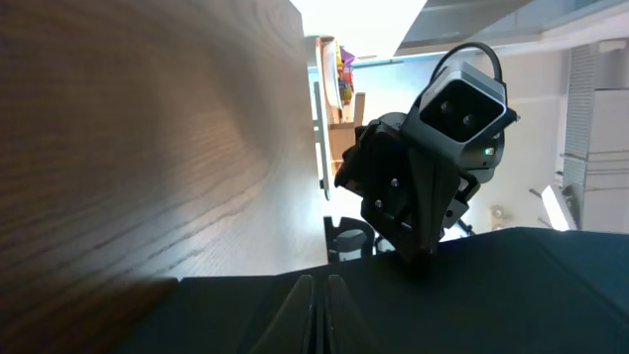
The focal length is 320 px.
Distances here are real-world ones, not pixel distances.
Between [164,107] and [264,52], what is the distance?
12.41 inches

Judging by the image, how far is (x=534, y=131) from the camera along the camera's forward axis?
261.2 cm

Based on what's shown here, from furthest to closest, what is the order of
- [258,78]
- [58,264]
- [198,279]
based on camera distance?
1. [258,78]
2. [198,279]
3. [58,264]

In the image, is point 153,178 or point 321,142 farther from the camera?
point 321,142

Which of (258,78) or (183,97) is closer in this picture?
(183,97)

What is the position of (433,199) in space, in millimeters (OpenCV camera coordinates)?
(76, 15, 205)

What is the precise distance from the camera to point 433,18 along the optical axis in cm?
202.0

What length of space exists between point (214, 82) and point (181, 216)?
0.520ft

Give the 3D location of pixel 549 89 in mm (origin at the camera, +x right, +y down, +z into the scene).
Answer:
(1824, -679, 2456)

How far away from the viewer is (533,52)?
2202 mm

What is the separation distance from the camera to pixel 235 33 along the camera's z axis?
1.388 ft

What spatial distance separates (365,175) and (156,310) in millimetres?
184

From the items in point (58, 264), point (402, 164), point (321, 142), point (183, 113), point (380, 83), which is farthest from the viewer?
point (380, 83)

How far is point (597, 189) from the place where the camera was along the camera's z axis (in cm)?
251.1

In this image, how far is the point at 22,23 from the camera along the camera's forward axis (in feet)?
0.522

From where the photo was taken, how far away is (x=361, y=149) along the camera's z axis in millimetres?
242

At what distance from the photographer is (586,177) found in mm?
2480

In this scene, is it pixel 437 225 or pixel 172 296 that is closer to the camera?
pixel 437 225

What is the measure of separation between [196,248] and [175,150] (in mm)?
93

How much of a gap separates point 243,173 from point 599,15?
2098 mm

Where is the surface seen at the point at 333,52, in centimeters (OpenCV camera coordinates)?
(6.9, -44.8, 115.1)

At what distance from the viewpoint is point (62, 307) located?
0.558 ft

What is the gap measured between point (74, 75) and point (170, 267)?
153mm
